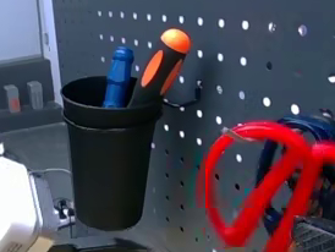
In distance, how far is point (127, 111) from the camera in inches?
14.30

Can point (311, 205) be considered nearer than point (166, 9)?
Yes

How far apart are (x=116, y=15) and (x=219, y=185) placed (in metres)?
0.19

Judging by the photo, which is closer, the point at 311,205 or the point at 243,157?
the point at 311,205

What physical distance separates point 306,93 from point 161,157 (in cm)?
18.1

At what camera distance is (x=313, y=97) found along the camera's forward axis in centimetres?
28.9

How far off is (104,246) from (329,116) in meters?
0.15

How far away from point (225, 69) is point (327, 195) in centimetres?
12.3

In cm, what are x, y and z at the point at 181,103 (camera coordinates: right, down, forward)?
(1.0, -1.7, 39.9)

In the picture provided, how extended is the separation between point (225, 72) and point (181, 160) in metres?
0.10

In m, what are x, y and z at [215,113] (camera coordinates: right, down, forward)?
(0.033, -0.009, 0.366)

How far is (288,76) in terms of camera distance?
30.0 centimetres

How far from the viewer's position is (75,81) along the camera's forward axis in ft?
1.33

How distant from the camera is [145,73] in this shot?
1.206ft

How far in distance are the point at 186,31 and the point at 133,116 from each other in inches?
2.89

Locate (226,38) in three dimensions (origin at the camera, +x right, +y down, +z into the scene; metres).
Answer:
(0.037, -0.056, 0.339)

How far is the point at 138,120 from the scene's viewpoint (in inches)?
14.62

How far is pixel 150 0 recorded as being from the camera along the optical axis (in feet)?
1.34

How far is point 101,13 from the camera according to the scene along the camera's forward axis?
497mm

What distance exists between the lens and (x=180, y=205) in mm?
439
